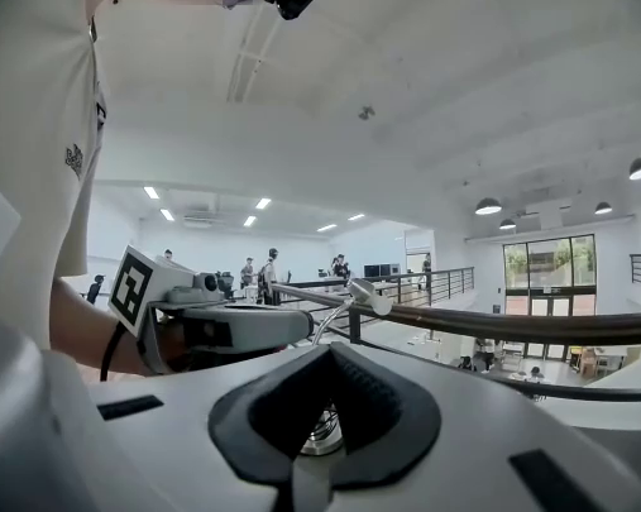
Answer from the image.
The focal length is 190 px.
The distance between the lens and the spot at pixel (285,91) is 2.12 meters.
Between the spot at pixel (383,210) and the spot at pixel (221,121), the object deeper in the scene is the spot at pixel (383,210).
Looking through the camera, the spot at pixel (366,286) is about 0.46 meters away.
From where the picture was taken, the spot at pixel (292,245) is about 6.10 meters away.
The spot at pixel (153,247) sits 4.93 meters from the camera.
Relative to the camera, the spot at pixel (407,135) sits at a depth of 2.95 meters.
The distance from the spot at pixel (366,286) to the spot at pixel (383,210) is 3.36 meters.
